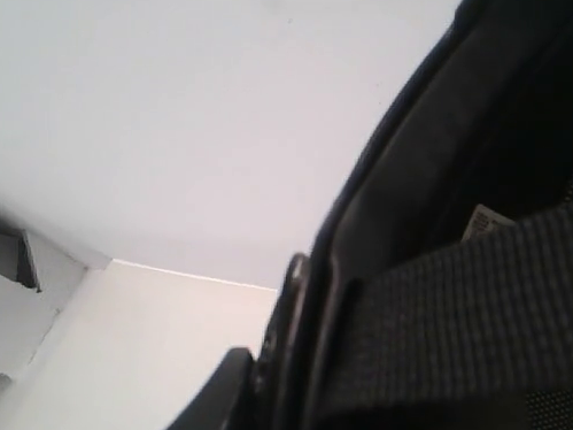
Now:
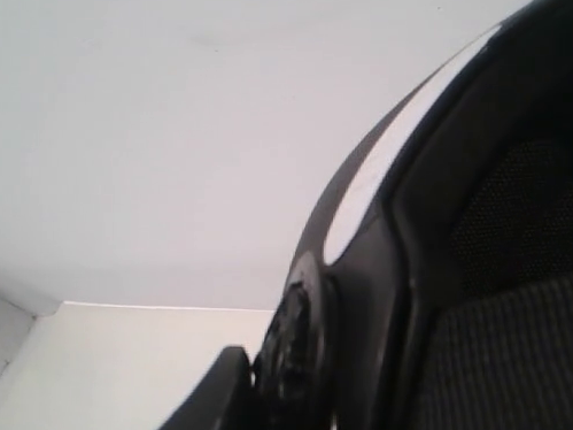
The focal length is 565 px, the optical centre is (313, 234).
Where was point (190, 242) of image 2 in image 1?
[244, 220]
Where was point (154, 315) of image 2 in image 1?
[203, 285]
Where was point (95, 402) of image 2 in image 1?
[140, 370]
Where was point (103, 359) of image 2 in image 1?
[150, 324]
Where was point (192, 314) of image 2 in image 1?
[242, 289]
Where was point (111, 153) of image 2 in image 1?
[161, 122]
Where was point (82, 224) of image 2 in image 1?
[130, 189]
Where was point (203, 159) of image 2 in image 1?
[264, 138]
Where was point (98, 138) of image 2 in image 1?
[146, 104]
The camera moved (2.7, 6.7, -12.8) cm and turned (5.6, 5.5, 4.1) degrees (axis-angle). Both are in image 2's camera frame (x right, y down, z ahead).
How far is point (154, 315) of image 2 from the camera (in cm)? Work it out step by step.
Match in image 1: (203, 285)
Lens distortion: small
Without the rotation = (203, 285) rotated by (-5.6, -5.5, -4.1) degrees = (150, 353)
Disparity in y = 353 - 315 = 38 px
Pixels from centre = 353 - 234 = 119 px
Depth = (focal length · move down - pixels from centre · move ahead) / disparity = (565 · 6.7 - 119 · (-12.8)) / 38 = (3785.5 - (-1523.2)) / 38 = 5308.7 / 38 = 139.7 cm
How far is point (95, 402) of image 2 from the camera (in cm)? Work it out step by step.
Match in image 1: (140, 370)
Lens distortion: small
Without the rotation = (140, 370) rotated by (-5.6, -5.5, -4.1) degrees = (85, 451)
Disparity in y = 451 - 402 = 49 px
Pixels from centre = 451 - 234 = 217 px
Depth = (focal length · move down - pixels from centre · move ahead) / disparity = (565 · 6.7 - 217 · (-12.8)) / 49 = (3785.5 - (-2777.6)) / 49 = 6563.1 / 49 = 133.9 cm
